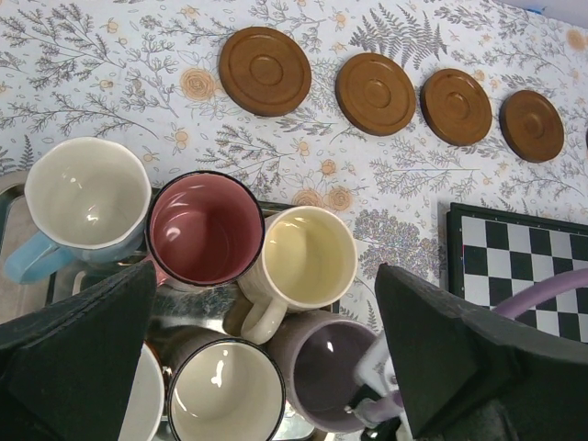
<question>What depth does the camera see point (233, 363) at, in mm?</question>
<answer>Point (233, 363) appears at a camera distance of 313mm.</answer>
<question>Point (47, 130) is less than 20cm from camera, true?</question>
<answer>No</answer>
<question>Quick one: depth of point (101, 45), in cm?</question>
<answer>Measured from the camera, point (101, 45) is 40.5cm away.</answer>
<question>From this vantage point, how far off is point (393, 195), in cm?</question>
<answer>The distance between the lens and point (393, 195) is 49.2cm.</answer>
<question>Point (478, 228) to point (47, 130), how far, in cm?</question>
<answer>A string stretched from point (478, 228) to point (47, 130) would measure 49.5cm.</answer>
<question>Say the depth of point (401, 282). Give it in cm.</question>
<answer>Point (401, 282) lies at roughly 12.4cm from the camera.</answer>
